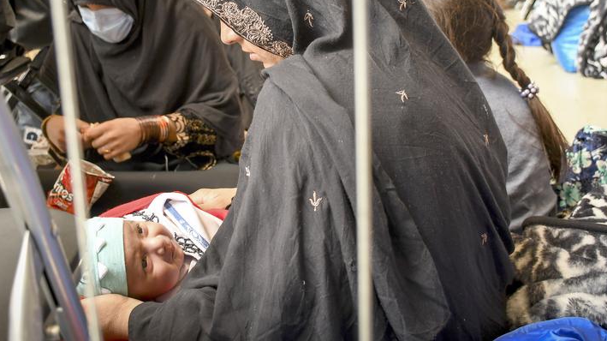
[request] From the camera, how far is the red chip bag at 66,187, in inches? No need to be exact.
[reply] About 75in from the camera.
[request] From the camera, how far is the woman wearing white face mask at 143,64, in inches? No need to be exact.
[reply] About 90in from the camera.
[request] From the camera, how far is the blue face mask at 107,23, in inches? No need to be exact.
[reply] About 88in from the camera.
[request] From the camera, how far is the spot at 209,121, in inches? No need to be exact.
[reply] About 90in from the camera.
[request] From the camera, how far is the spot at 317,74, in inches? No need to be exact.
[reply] About 54in from the camera.
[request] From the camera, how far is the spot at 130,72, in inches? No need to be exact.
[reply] About 91in from the camera.
